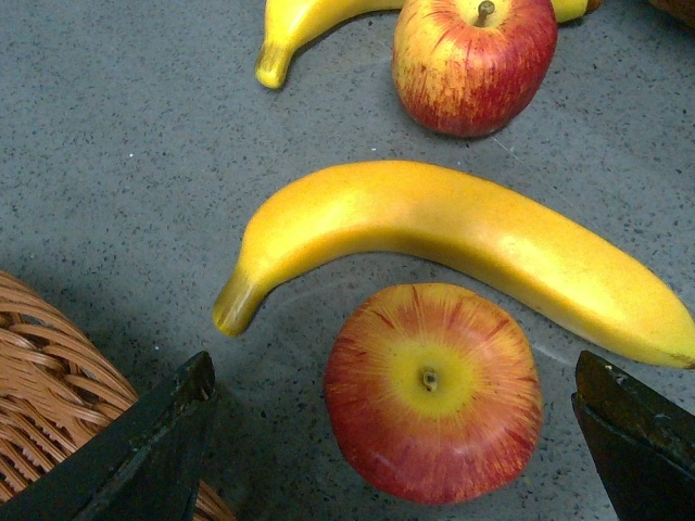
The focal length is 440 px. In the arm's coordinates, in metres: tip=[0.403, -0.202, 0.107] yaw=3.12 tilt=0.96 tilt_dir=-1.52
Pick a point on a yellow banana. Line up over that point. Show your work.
Yellow banana: at (445, 216)
Spot straight below the gripper: (385, 377)
Offset right in the picture ≈ 0.026 m
Offset up in the picture ≈ 0.069 m
Picture right, in the arm's axes = (cos(yaw), sin(yaw)) = (cos(3.12), sin(3.12)) = (-1.000, 0.022)
Picture up, in the arm's axes = (-sin(yaw), cos(yaw)) = (-0.022, -1.000)
Move = offset right × picture right + offset up × picture up = 0.026 × (-1.000, 0.022) + 0.069 × (-0.022, -1.000) = (-0.028, -0.068) m
Target = tip + move = (0.403, -0.202) + (-0.028, -0.068) = (0.375, -0.270) m
Length of the move = √((-0.028)² + (-0.068)²) = 0.074 m
Lined up to begin with (within 0.02 m)? 0.074 ≥ 0.02, so no
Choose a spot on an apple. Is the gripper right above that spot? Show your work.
Apple: at (432, 396)
Spot straight below the gripper: (385, 377)
Offset right in the picture ≈ 0.013 m
Offset up in the picture ≈ -0.006 m
Picture right, in the arm's axes = (cos(yaw), sin(yaw)) = (cos(3.12), sin(3.12)) = (-1.000, 0.022)
Picture up, in the arm's axes = (-sin(yaw), cos(yaw)) = (-0.022, -1.000)
Move = offset right × picture right + offset up × picture up = 0.013 × (-1.000, 0.022) + (-0.006) × (-0.022, -1.000) = (-0.013, 0.006) m
Target = tip + move = (0.403, -0.202) + (-0.013, 0.006) = (0.390, -0.196) m
Length of the move = √((-0.013)² + 0.006²) = 0.014 m
Lined up (within 0.02 m)? 0.014 < 0.02, so yes
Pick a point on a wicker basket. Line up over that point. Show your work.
Wicker basket: at (61, 391)
Spot straight below the gripper: (385, 377)
Offset right in the picture ≈ -0.093 m
Offset up in the picture ≈ -0.006 m
Picture right, in the arm's axes = (cos(yaw), sin(yaw)) = (cos(3.12), sin(3.12)) = (-1.000, 0.022)
Picture up, in the arm's axes = (-sin(yaw), cos(yaw)) = (-0.022, -1.000)
Move = offset right × picture right + offset up × picture up = -0.093 × (-1.000, 0.022) + (-0.006) × (-0.022, -1.000) = (0.093, 0.004) m
Target = tip + move = (0.403, -0.202) + (0.093, 0.004) = (0.496, -0.198) m
Length of the move = √(0.093² + 0.004²) = 0.093 m
Lined up to begin with (within 0.02 m)? 0.093 ≥ 0.02, so no
